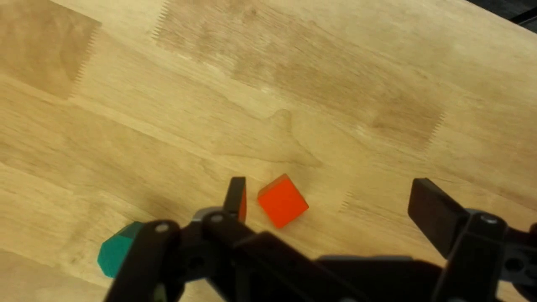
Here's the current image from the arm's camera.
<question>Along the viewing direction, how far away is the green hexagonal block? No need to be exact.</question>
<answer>Its depth is about 10 inches.</answer>
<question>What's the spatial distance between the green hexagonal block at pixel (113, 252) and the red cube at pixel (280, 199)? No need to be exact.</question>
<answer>About 6 inches.</answer>
